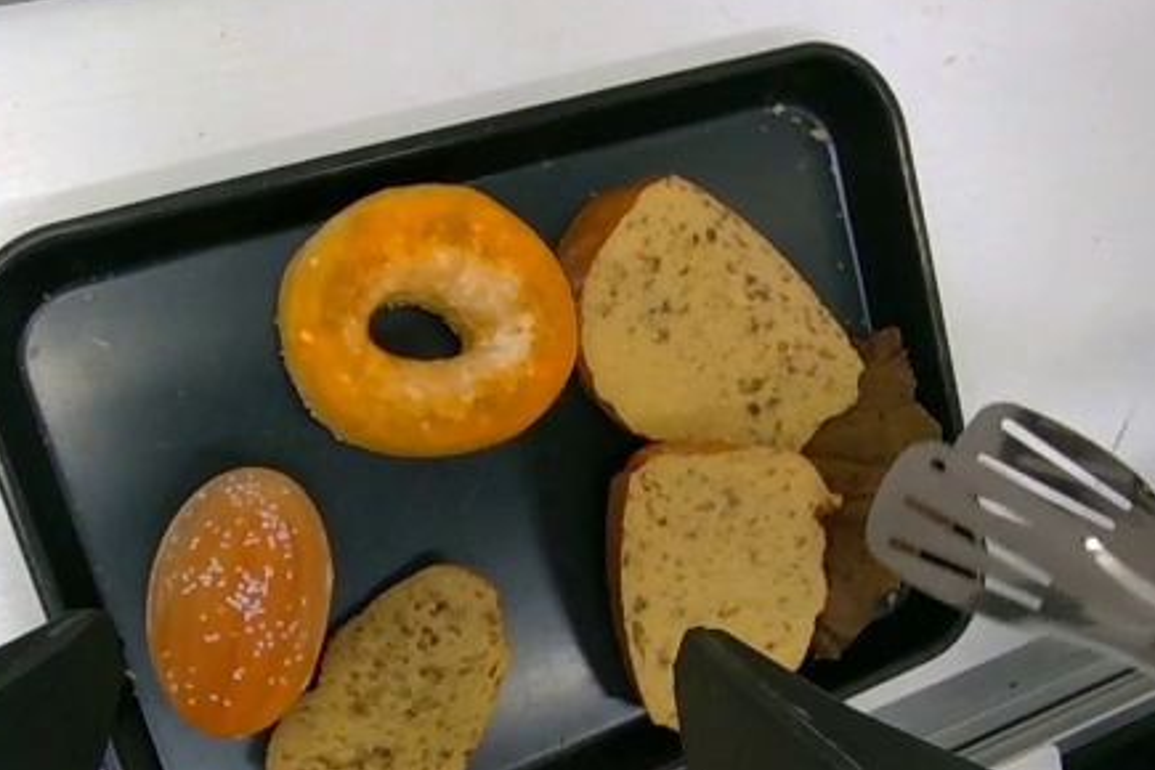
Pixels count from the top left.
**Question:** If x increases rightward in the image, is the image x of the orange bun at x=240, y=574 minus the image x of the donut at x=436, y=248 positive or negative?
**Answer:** negative

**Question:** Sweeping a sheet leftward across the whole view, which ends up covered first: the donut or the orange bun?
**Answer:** the donut

